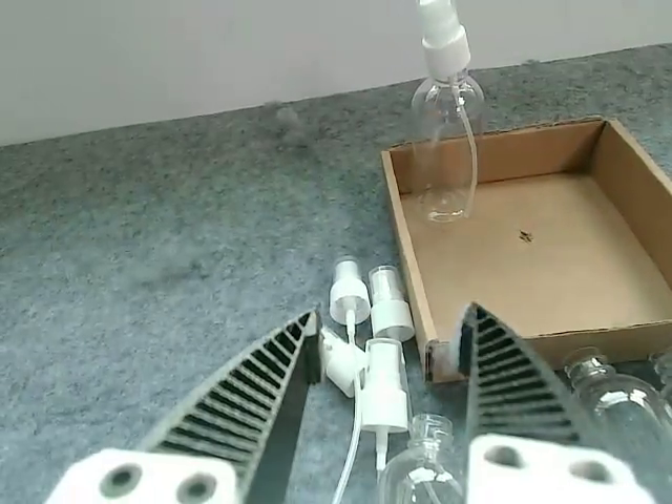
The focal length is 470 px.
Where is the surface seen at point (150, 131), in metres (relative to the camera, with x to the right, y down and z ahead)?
(-0.168, -0.109, 0.432)

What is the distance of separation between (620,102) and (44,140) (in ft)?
1.652

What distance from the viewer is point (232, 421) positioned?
9.1 cm

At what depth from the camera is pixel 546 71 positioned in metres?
0.428

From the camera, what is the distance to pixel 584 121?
1.024 feet

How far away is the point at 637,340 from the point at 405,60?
0.305 metres

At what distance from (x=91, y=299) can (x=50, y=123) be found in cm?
22.4

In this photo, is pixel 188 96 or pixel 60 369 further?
pixel 188 96

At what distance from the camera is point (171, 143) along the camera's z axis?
1.367ft

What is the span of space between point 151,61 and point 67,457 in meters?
0.316

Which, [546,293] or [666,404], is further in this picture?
[546,293]

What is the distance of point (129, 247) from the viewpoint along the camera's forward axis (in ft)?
1.102

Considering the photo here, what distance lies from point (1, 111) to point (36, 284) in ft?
0.668

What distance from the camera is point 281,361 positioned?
0.369 feet

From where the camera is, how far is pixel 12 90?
1.357 feet

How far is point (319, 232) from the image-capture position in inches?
12.84

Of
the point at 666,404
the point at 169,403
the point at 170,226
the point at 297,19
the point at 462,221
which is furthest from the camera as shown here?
the point at 297,19

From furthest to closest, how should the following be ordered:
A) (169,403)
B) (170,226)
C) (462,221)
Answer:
1. (170,226)
2. (462,221)
3. (169,403)

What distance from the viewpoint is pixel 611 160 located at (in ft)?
1.005

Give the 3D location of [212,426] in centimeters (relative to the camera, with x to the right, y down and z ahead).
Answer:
(-2.3, 3.3, 9.0)

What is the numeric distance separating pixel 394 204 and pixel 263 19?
22.1 centimetres

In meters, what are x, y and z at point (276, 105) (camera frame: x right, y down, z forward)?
(-0.055, -0.136, 0.440)

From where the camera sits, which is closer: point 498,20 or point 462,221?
point 462,221
